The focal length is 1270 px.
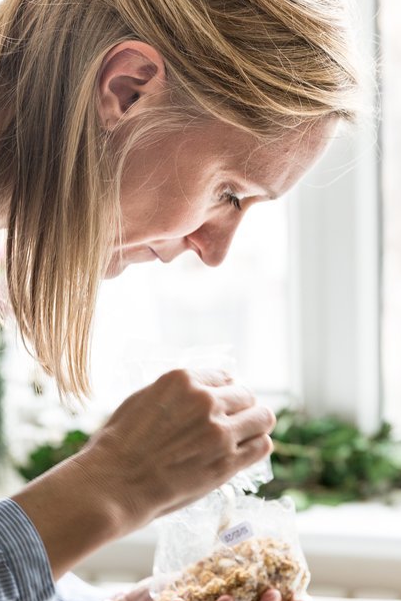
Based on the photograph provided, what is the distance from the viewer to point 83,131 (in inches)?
41.0

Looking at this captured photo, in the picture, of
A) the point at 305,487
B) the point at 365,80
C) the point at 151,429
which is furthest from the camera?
the point at 305,487

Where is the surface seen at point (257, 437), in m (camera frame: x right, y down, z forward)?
(0.05, 0.11, 1.00)

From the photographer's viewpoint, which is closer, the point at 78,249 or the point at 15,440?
the point at 78,249

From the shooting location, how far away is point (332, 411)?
7.59 feet

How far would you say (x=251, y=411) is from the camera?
1006 millimetres

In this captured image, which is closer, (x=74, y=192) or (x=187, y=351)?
(x=74, y=192)

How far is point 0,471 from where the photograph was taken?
2275 mm

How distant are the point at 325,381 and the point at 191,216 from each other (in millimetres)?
1233

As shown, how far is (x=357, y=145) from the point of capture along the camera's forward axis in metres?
2.22

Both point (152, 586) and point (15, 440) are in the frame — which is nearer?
point (152, 586)

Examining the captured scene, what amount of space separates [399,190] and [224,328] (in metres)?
0.42

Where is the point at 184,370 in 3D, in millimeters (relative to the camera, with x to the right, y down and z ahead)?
(-12, 55, 979)

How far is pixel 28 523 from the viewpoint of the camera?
2.94 ft

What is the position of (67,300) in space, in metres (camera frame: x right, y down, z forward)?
(-0.11, 0.00, 1.09)

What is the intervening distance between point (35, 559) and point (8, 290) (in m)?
0.31

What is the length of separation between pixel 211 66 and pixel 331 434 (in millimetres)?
1315

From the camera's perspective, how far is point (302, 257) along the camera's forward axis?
2285 millimetres

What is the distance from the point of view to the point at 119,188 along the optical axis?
1080 mm

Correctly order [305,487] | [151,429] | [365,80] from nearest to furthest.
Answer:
1. [151,429]
2. [365,80]
3. [305,487]

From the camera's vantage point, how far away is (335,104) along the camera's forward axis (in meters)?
1.08

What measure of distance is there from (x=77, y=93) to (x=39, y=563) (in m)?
0.38

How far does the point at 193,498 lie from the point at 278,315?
1.42 metres
